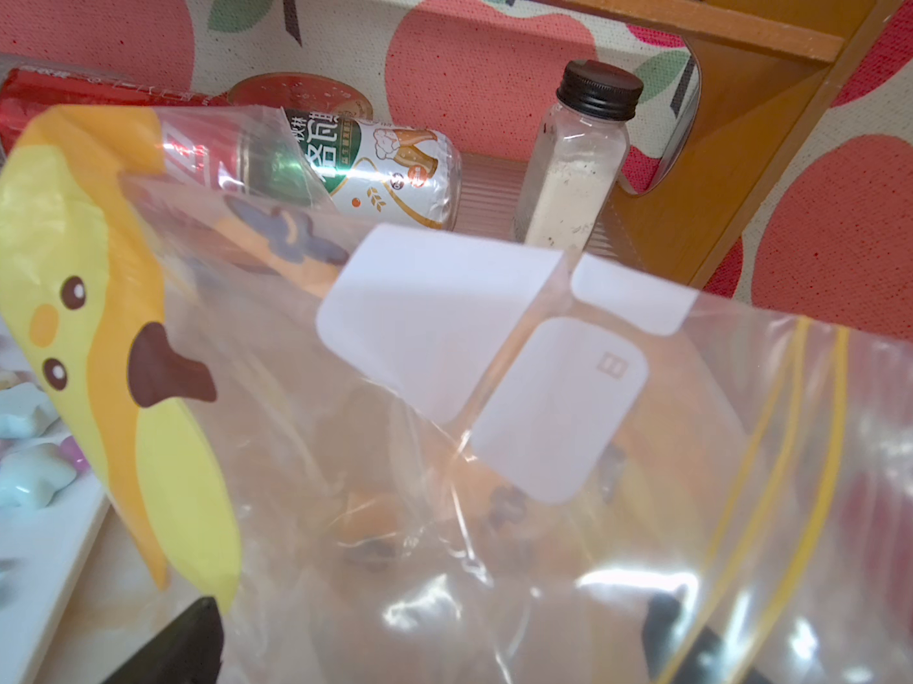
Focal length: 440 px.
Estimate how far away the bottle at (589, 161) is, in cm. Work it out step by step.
Physical span ~ 5.0 cm
Edge pixels: (535, 143), (619, 171)
Apparent span = sqrt((619 - 535)**2 + (171 - 143)**2) = 89 px
Distance from the camera = focal length * physical span / apparent span = 440 * 5.0 / 89 = 24.7 cm
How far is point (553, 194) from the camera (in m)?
0.257
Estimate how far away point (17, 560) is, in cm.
14.9
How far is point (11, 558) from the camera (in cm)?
14.9
